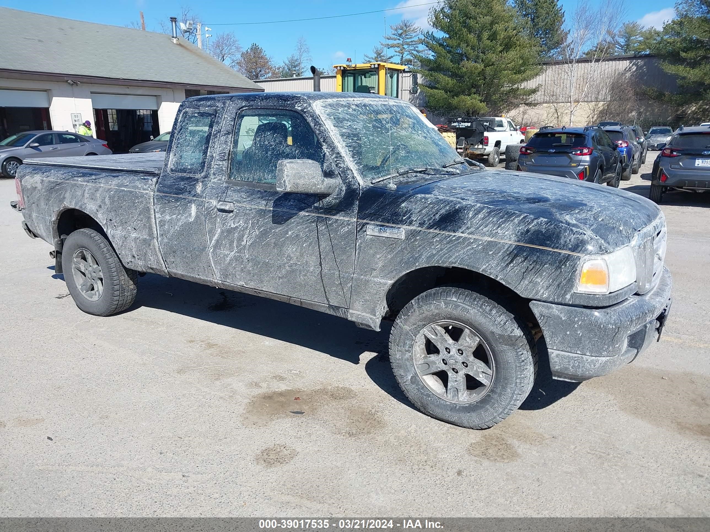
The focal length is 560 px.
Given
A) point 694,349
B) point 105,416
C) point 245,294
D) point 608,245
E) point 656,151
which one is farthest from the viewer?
point 656,151

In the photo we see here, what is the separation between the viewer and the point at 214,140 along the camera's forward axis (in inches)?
173

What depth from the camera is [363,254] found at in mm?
3631

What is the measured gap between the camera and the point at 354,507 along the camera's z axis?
9.30ft

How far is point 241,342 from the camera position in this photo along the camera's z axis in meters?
4.94

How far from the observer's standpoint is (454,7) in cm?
3769

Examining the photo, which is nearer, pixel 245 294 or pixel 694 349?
pixel 694 349

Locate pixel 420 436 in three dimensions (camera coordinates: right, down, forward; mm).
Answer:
(408, 1059, 3469)

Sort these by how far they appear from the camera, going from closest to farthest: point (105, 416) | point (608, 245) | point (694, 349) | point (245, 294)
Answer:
point (608, 245), point (105, 416), point (694, 349), point (245, 294)

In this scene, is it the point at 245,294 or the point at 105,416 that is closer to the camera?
the point at 105,416

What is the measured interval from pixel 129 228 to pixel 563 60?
47432 mm

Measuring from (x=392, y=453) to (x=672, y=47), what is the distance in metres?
42.8

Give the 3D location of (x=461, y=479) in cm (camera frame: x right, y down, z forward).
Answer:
(58, 117, 305)

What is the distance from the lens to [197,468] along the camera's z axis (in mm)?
3158

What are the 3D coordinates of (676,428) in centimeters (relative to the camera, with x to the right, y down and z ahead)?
(202, 102, 352)

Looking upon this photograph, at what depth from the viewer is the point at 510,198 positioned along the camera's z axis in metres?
3.40

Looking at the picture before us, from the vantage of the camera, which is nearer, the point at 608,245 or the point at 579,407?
the point at 608,245

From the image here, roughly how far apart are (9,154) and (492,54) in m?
29.7

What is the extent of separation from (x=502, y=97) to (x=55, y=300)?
38543 mm

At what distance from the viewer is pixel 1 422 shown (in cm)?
363

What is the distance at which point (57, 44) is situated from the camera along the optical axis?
25188 mm

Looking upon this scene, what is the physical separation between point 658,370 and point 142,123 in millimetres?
28557

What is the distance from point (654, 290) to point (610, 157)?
11.0m
